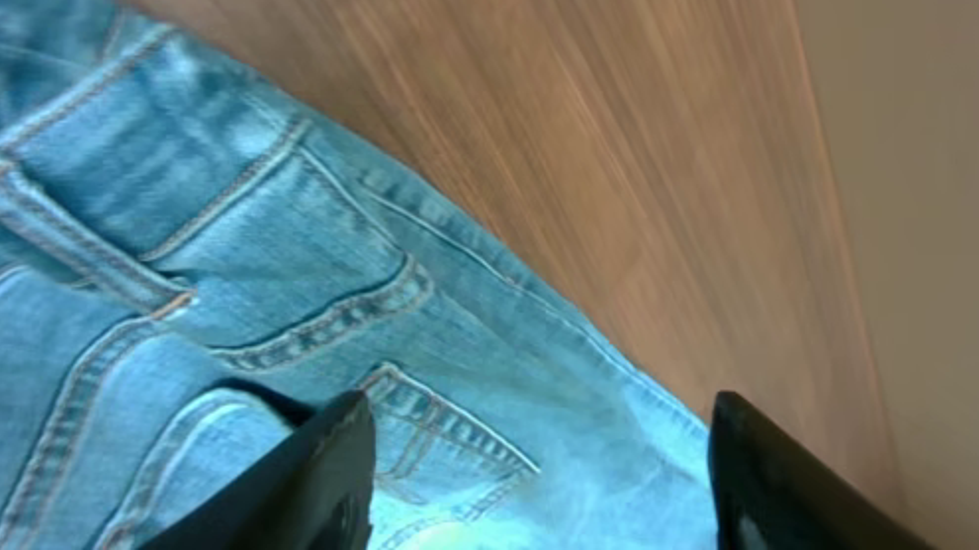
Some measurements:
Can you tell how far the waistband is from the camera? 8 inches
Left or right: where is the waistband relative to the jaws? left
